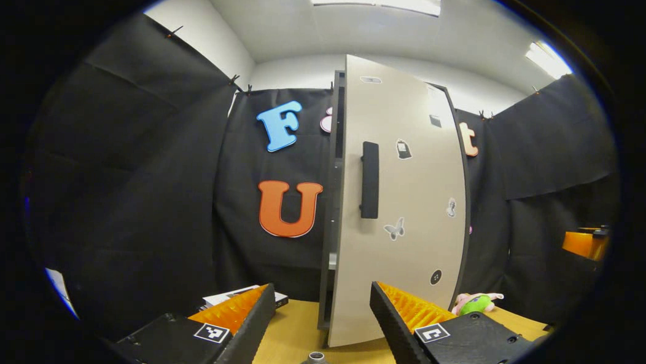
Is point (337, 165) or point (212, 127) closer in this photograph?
point (337, 165)

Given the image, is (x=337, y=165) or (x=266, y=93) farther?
(x=266, y=93)

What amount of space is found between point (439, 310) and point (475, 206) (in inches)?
43.77

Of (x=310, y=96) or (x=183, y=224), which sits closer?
(x=183, y=224)

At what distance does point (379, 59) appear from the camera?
1.478 metres

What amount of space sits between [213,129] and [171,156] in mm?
294

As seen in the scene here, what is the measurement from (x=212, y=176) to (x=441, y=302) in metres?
1.050

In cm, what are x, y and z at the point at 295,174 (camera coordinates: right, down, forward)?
(-13.2, -4.2, 91.9)

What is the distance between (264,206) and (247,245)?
0.748 ft

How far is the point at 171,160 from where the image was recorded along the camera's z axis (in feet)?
2.153

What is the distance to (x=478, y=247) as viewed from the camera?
2.555 ft

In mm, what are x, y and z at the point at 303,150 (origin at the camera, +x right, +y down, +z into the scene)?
(-99, -180, 964)

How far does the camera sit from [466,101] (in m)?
1.115

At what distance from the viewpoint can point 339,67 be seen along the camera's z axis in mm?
1553

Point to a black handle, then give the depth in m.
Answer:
(369, 179), 0.309 m

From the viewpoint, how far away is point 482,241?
0.780 metres

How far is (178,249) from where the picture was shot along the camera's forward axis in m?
0.625

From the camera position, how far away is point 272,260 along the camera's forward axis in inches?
31.40
